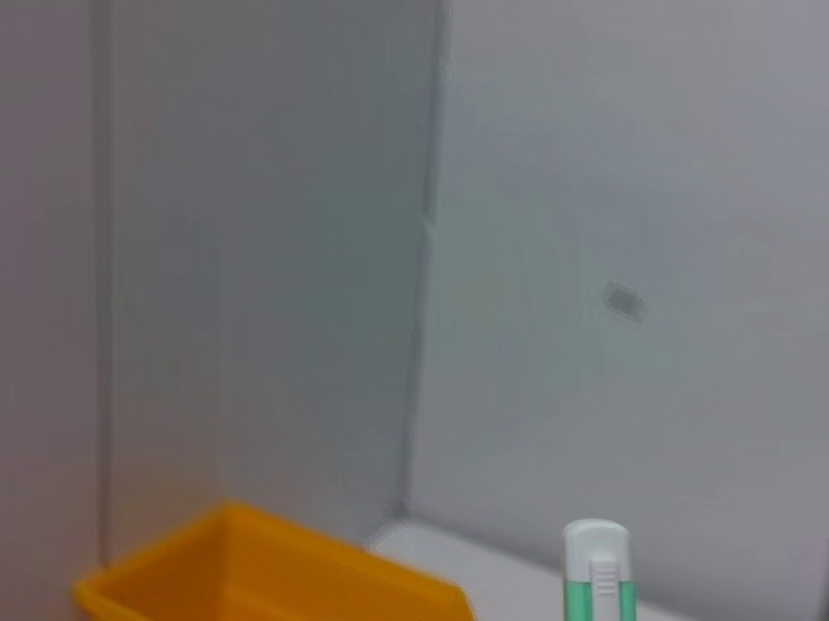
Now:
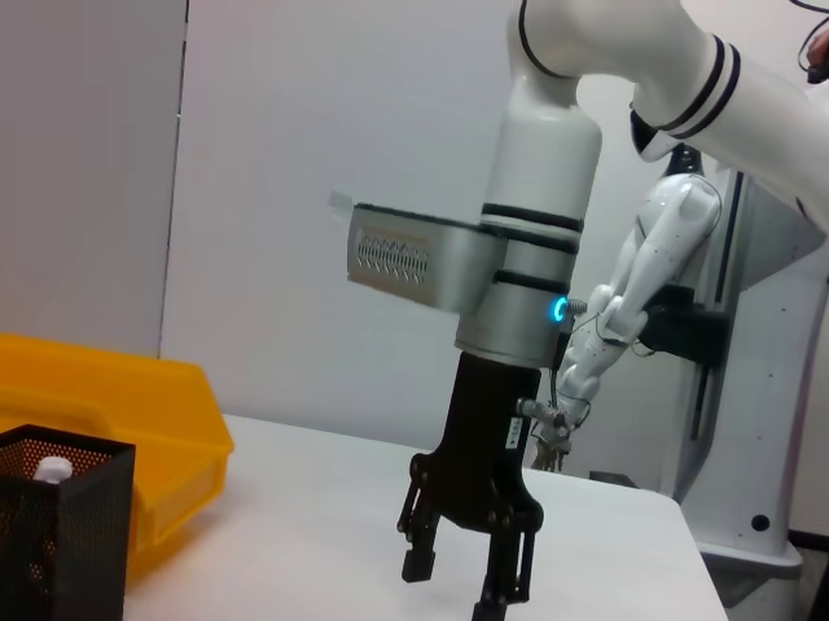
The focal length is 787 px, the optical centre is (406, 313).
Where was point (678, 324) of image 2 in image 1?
out of view
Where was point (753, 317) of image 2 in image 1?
out of view
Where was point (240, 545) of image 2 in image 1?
out of view
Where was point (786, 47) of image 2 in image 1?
out of view
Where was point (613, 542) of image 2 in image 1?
out of view
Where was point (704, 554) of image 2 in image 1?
out of view
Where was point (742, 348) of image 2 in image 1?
out of view
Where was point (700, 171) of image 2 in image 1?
out of view
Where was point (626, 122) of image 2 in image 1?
out of view
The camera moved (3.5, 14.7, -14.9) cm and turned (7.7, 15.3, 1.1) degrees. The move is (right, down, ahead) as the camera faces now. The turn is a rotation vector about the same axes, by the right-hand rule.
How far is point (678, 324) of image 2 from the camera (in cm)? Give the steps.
In image 1: out of view, so can't triangulate
Depth ≈ 201.3 cm
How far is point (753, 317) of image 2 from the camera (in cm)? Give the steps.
In image 1: out of view, so can't triangulate
Depth ≈ 196.4 cm
